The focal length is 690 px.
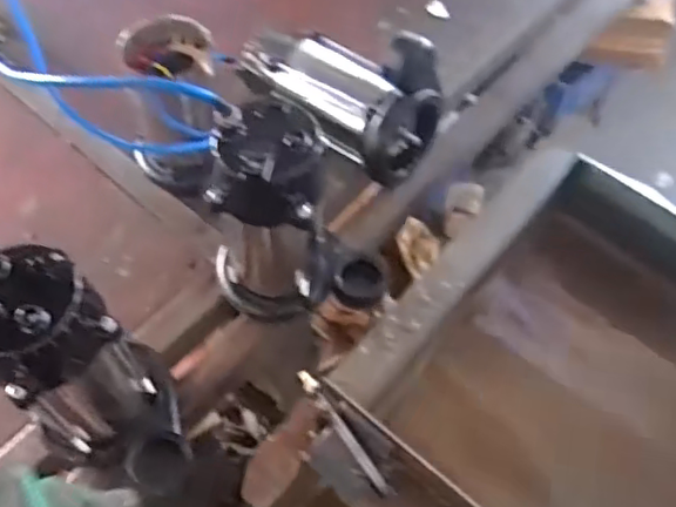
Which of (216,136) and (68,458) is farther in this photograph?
(68,458)

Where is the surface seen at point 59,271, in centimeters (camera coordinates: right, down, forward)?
(-19.3, 1.2, 48.0)

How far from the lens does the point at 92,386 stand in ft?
1.959

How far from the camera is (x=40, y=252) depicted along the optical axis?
0.479m

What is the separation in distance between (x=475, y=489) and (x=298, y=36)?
567 millimetres

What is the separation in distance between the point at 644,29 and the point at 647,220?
0.920 meters

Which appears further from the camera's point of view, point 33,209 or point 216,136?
point 33,209

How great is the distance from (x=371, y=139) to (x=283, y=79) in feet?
0.488

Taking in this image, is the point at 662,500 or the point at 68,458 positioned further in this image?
the point at 662,500

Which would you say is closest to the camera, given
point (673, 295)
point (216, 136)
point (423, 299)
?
point (216, 136)

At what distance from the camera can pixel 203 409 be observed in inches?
26.33

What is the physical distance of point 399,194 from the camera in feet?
2.607

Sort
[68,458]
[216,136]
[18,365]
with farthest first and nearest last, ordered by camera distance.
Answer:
[68,458], [216,136], [18,365]

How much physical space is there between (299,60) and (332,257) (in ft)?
0.802

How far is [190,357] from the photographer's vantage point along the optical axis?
706mm

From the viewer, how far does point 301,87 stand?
79.5 centimetres

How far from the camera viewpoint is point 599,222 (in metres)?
0.867

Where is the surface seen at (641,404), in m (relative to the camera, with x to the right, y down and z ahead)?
(0.327, 0.162, 0.752)

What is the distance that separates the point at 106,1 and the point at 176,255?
418mm

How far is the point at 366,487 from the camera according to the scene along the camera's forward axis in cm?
63.1

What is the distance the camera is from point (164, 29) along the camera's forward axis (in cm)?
70.0

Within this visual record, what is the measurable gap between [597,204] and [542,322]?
160 mm

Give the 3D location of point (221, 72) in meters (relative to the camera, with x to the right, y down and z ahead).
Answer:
(-0.141, -0.219, 0.832)
